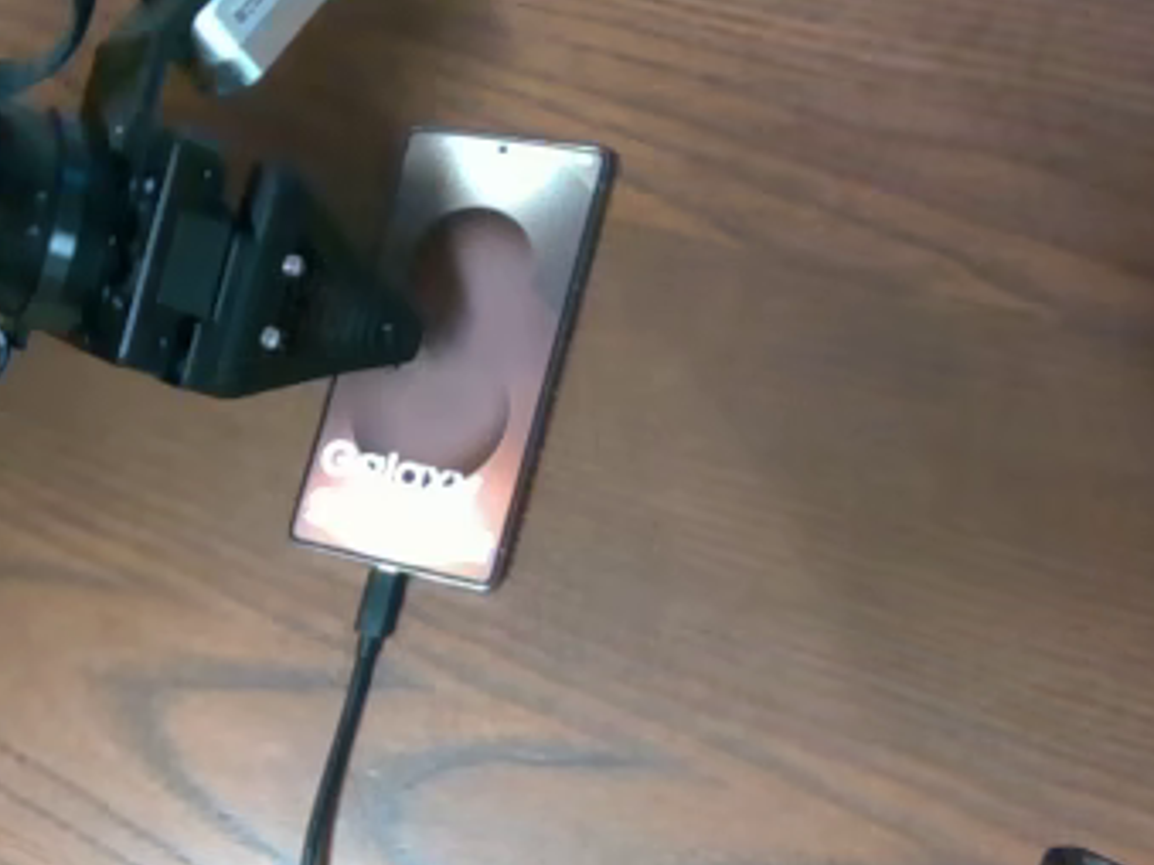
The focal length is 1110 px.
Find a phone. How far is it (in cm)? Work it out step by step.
Pixel: (430, 423)
Opposite edges: (394, 565), (510, 138)
Size in the image = √((510 − 394)² + (565 − 138)²) = 442 px
Real size ≈ 16.1 cm
Distance = focal length × real size ÷ size in the image = 1110 × 16.1 ÷ 442 = 40.4 cm
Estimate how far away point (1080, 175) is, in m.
0.37
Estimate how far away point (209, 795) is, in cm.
38.6
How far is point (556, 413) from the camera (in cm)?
38.6
